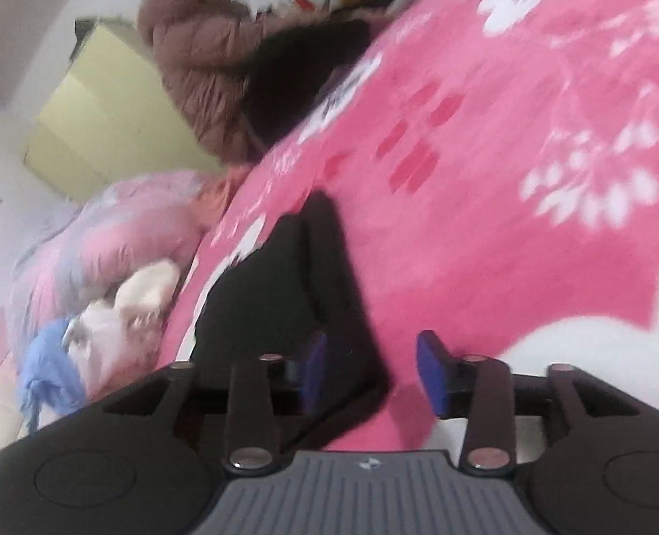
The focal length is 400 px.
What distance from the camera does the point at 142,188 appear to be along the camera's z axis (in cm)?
123.1

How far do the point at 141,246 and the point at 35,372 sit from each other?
0.38 meters

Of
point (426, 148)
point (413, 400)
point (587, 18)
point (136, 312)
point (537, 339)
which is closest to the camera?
point (537, 339)

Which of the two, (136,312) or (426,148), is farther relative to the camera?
(136,312)

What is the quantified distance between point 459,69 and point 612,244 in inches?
11.89

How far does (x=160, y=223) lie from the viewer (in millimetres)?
921

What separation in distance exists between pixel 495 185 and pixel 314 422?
15.1 cm

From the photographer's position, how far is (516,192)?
7.18 inches

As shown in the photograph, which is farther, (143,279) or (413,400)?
(143,279)

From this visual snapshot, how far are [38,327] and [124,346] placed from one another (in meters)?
0.51

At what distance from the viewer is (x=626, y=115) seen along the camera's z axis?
141 mm

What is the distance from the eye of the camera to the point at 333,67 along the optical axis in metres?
0.86

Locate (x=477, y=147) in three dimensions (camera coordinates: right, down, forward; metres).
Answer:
(0.094, -0.077, 0.239)

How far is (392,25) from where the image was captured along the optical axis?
80.4cm

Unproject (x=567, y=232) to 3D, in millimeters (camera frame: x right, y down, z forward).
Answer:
(94, -13, 141)

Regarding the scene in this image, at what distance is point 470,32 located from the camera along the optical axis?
0.39 metres

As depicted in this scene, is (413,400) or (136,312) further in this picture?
(136,312)

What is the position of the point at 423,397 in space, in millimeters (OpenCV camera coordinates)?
(37, 54, 157)

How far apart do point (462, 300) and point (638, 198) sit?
0.09 m

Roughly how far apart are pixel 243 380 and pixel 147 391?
21 millimetres

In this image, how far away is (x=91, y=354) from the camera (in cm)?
61.2

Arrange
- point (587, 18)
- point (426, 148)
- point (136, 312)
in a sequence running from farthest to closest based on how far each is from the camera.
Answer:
point (136, 312) → point (426, 148) → point (587, 18)

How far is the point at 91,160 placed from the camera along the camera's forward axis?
6.468ft
